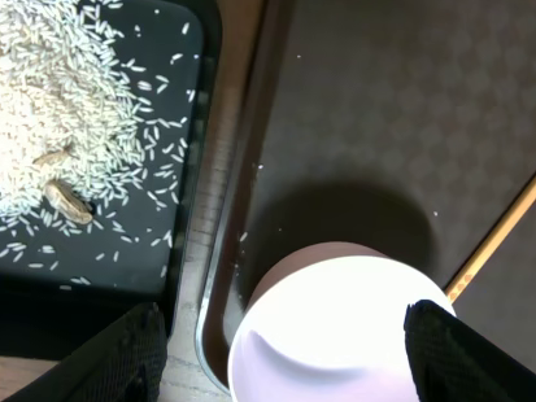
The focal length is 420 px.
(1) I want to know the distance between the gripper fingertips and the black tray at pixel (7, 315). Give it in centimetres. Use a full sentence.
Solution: The black tray at pixel (7, 315) sits 19.0 centimetres from the gripper's fingertips.
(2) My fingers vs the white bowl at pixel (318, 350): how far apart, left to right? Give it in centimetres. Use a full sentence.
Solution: Measured sideways from the fingers, the position of the white bowl at pixel (318, 350) is 2.3 centimetres right.
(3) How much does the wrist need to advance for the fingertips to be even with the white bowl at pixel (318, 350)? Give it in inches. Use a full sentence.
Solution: In the gripper's forward direction, the gap from the tips to the white bowl at pixel (318, 350) measures 4.5 inches.
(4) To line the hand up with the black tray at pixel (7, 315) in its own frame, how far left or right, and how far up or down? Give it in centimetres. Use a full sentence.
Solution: To center the black tray at pixel (7, 315) on the tool axis, the gripper moves 14.2 centimetres left and 8.9 centimetres down.
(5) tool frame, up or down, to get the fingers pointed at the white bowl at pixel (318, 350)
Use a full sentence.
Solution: For pointing at the white bowl at pixel (318, 350), the required vertical shift in gripper coordinates is down.
